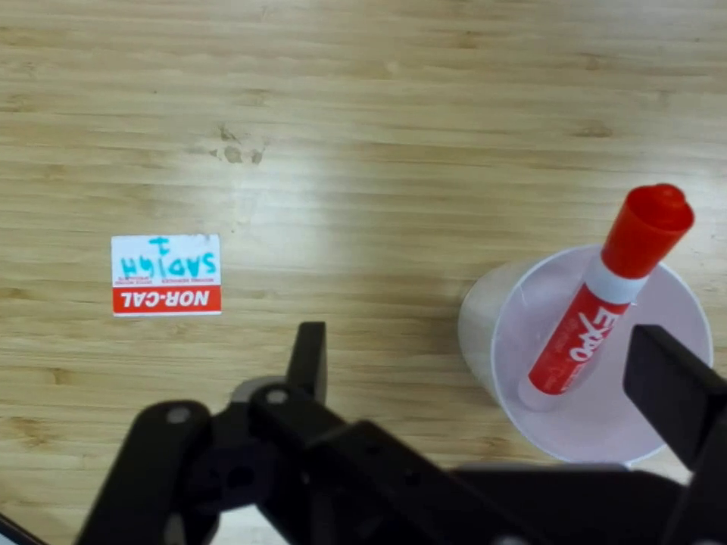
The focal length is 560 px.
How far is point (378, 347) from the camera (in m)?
0.27
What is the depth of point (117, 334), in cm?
26.5
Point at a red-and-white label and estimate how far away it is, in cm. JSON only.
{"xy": [583, 330], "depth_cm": 18.5}
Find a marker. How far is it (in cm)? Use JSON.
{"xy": [653, 220], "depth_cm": 14.4}
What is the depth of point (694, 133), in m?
0.27
